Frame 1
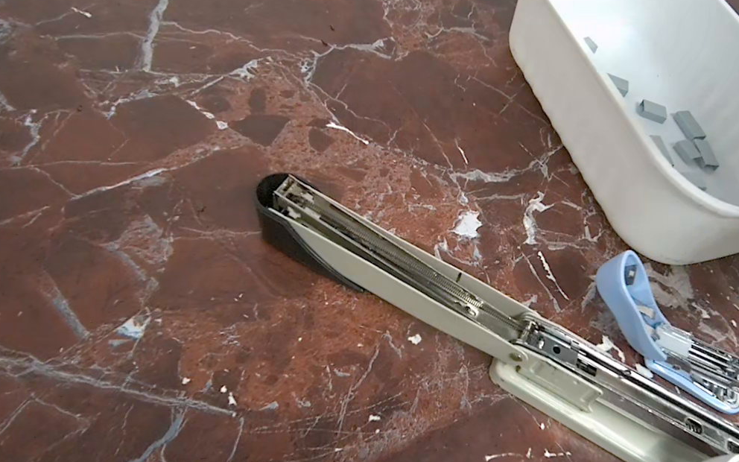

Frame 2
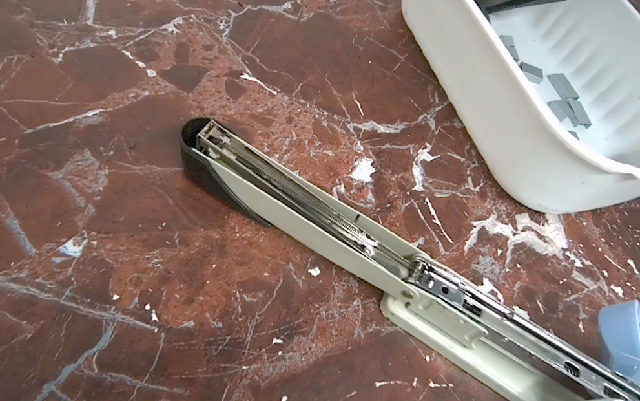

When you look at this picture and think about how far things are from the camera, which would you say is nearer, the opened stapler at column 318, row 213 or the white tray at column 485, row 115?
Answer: the opened stapler
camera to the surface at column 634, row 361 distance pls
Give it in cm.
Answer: 21.6 cm
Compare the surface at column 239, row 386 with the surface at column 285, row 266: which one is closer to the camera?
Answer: the surface at column 239, row 386
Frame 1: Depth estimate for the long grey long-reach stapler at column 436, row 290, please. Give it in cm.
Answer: 23.6 cm
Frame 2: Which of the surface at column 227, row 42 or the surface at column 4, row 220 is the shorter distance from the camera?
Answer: the surface at column 4, row 220
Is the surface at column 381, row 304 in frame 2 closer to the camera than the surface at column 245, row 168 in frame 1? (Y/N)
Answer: Y
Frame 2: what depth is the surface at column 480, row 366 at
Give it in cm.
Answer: 23.0 cm
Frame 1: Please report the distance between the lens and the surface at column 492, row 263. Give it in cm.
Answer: 27.7 cm
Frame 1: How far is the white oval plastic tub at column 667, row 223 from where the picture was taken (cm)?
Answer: 25.8 cm
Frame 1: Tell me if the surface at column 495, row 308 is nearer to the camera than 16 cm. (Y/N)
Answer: N
